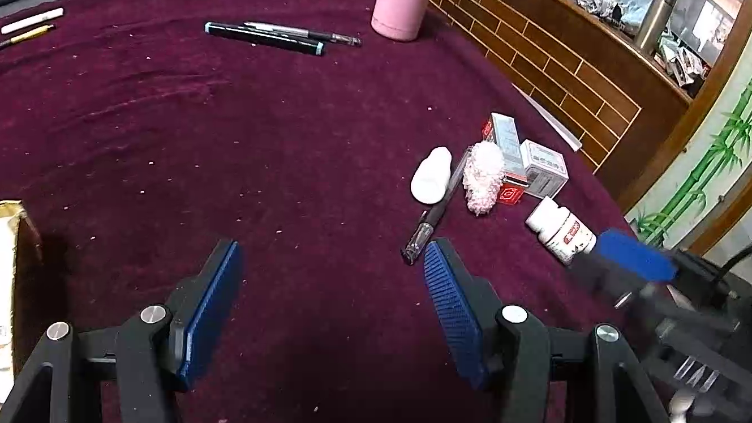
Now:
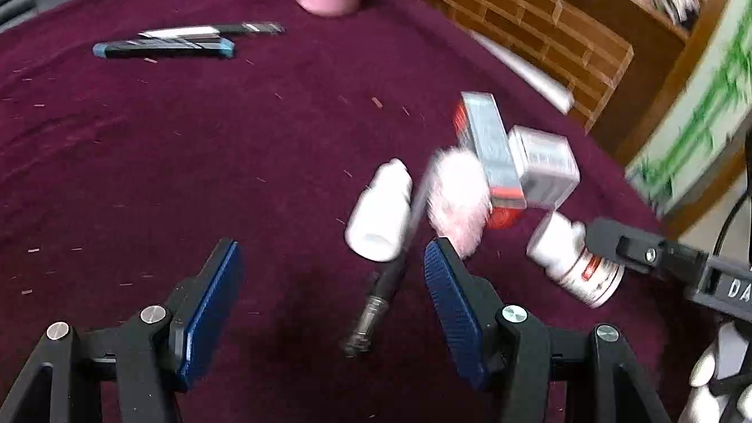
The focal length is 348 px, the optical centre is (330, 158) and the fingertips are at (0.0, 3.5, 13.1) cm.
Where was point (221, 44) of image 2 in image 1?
[314, 43]
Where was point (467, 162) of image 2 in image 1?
[492, 148]
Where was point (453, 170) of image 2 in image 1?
[482, 152]
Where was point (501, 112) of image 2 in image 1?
[517, 128]
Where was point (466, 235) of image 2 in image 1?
[488, 194]
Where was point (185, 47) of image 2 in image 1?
[283, 39]
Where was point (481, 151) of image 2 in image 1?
[500, 147]
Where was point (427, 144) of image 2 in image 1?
[464, 141]
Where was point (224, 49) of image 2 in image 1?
[316, 48]
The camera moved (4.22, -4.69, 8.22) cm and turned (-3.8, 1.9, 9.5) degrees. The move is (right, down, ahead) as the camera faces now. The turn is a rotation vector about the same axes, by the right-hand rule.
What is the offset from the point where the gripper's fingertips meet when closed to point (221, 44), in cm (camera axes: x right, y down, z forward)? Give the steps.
Same point in image 1: (314, 43)
Lens distortion: too large to triangulate
Estimated depth: about 28.9 cm
Right of the camera: about -9.8 cm
Down from the camera: about -10.2 cm
Offset = (right, down, depth) - fingertips = (-9.8, -10.2, 28.9) - (0.0, 3.5, 13.1) = (-9.8, -13.7, 15.8) cm
Between the fingers? no
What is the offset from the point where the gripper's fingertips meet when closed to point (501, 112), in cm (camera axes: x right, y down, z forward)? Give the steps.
Same point in image 1: (517, 128)
Lens distortion: too large to triangulate
Estimated depth: about 26.9 cm
Right of the camera: about 14.5 cm
Down from the camera: about -3.9 cm
Offset = (right, down, depth) - fingertips = (14.5, -3.9, 26.9) - (0.0, 3.5, 13.1) = (14.5, -7.4, 13.8) cm
Between the fingers? no
